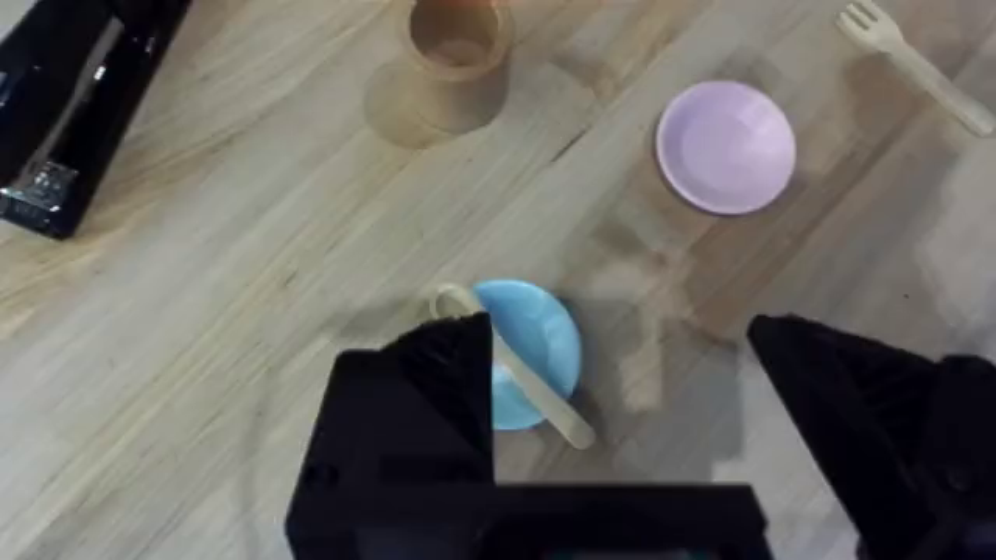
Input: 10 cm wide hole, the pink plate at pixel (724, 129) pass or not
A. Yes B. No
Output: A
